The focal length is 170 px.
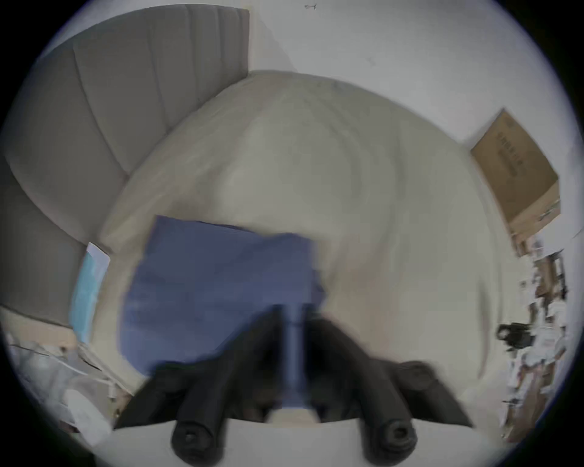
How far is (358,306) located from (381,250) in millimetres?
92

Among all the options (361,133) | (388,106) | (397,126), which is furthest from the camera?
(388,106)

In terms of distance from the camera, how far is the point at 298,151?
29.8cm

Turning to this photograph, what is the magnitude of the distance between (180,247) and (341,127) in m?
0.425

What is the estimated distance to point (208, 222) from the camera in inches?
8.46

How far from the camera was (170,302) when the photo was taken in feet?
0.509

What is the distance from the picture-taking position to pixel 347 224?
242mm

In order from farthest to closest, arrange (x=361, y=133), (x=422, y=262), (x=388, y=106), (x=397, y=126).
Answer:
(x=388, y=106) → (x=397, y=126) → (x=361, y=133) → (x=422, y=262)

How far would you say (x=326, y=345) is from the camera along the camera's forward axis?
0.066 meters

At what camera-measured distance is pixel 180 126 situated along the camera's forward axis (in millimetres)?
319

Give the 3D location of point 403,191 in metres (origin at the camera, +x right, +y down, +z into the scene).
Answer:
(0.224, -0.086, 0.297)

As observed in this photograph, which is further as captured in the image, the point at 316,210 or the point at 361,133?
the point at 361,133

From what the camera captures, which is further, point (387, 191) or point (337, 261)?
point (387, 191)

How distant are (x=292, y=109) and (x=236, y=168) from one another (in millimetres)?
271

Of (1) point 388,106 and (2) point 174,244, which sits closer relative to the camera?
(2) point 174,244

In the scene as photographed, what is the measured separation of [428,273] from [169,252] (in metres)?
0.387

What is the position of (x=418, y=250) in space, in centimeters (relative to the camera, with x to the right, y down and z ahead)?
(21.4, 2.8, 24.2)

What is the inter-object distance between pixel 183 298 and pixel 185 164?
0.233m

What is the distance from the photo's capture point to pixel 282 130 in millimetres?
326

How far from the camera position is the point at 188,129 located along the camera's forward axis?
0.310 metres

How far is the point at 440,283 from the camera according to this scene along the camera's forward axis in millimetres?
223

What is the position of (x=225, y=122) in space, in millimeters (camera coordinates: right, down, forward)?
(-154, -257, 326)

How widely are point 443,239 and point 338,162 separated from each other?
268mm
